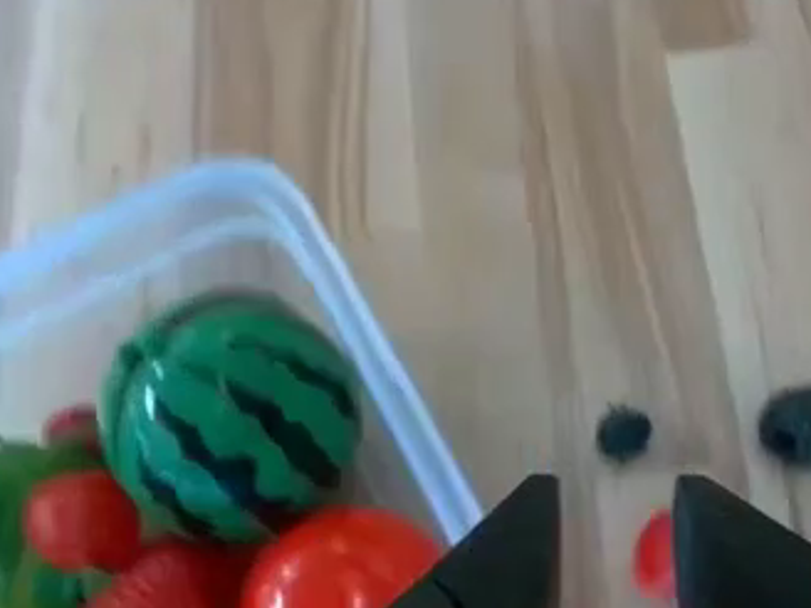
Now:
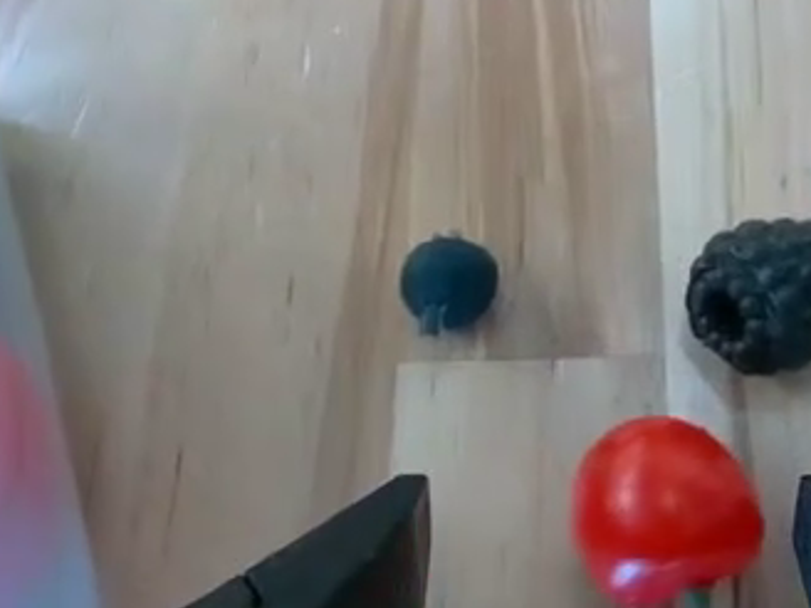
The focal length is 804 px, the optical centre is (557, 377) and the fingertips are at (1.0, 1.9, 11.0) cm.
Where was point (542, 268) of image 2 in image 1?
[668, 414]
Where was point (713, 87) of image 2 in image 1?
[746, 296]
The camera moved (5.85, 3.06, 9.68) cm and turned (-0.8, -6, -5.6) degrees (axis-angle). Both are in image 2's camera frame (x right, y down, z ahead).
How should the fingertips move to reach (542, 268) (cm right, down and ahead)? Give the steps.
Same point in image 1: (668, 414)
Lens distortion: small
Corrected for the turn = (668, 414) rotated by (0.8, 6, 5.6) degrees = (751, 418)
Disparity in x = 751 − 542 = 209 px
Pixels from centre = 751 − 557 = 194 px
Depth = (focal length × move right − pixels from centre × move ahead) / disparity = (804 × 5.85 − 194 × 9.68) / 209 = (4703.4 − 1877.92) / 209 = 2825.48 / 209 = 13.5 cm
Right of the camera = (x − centre x) × depth / focal length = (542 − 557) × 13.5 / 804 = -0.3 cm
Down from the camera = (y − centre y) × depth / focal length = (268 − 377) × 13.5 / 804 = -1.8 cm
Offset = (right, down, depth) − fingertips = (-0.3, -1.8, 13.5) − (1.0, 1.9, 11.0) = (-1.3, -3.7, 2.5) cm
Is that point where the fingertips would close? no
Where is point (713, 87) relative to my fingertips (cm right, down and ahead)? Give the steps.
Same point in image 1: (746, 296)
Lens distortion: small
Corrected for the turn = (746, 296) rotated by (0.8, 6, 5.6) degrees = (846, 306)
Disparity in y = 306 − 87 = 219 px
Pixels from centre = 306 − 377 = -71 px
Depth = (focal length × move down − pixels from centre × move ahead) / disparity = (804 × 3.06 − (-71) × 9.68) / 219 = (2460.24 − (-687.28)) / 219 = 3147.52 / 219 = 14.4 cm
Right of the camera = (x − centre x) × depth / focal length = (713 − 557) × 14.4 / 804 = 2.8 cm
Down from the camera = (y − centre y) × depth / focal length = (87 − 377) × 14.4 / 804 = -5.2 cm
Offset = (right, down, depth) − fingertips = (2.8, -5.2, 14.4) − (1.0, 1.9, 11.0) = (1.8, -7.1, 3.4) cm
Is that point where the fingertips would close? no
